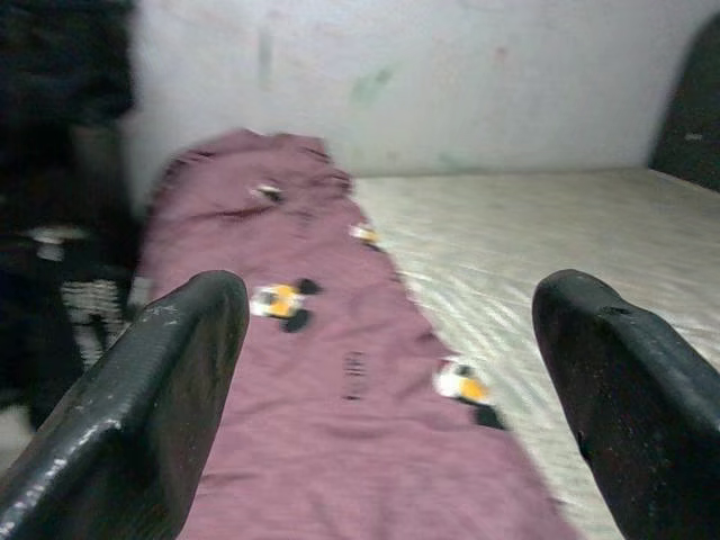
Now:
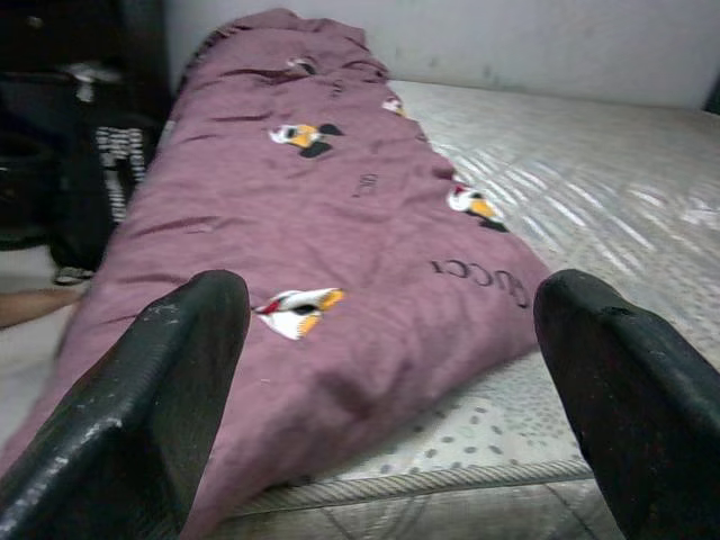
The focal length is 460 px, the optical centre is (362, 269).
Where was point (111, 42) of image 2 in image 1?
[73, 204]
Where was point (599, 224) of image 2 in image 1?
hidden
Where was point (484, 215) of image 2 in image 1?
[474, 399]
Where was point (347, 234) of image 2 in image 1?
[347, 465]
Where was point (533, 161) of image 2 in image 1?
[505, 283]
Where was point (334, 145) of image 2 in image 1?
[314, 310]
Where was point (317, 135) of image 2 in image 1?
[296, 298]
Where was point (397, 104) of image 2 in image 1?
[366, 227]
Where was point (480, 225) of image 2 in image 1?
[473, 417]
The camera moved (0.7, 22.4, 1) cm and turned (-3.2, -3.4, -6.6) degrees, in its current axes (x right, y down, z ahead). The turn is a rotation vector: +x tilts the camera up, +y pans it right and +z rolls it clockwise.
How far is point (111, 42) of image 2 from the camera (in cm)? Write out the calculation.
In image 1: (73, 204)
Lens distortion: small
Corrected for the turn = (73, 204) rotated by (3.2, 3.4, 6.6) degrees = (117, 150)
Parallax in y = 150 - 42 = 108 px
Pixels from centre = 150 - 269 = -119 px
Depth = (focal length * move down - pixels from centre * move ahead) / parallax = (460 * 22.4 - (-119) * 1) / 108 = (10304 - (-119)) / 108 = 10423 / 108 = 96.5 cm
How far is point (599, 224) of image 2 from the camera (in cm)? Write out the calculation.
In image 1: hidden, so can't triangulate
Depth by eye ~ 66.5 cm
